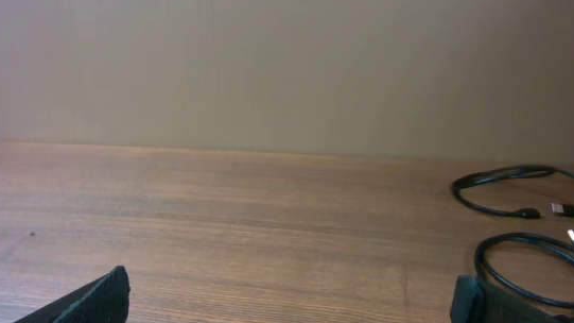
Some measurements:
point x=562, y=22 depth estimate (cm): 49.5
point x=346, y=28 range from camera (cm): 54.4
point x=526, y=253 distance from lens (cm): 38.1
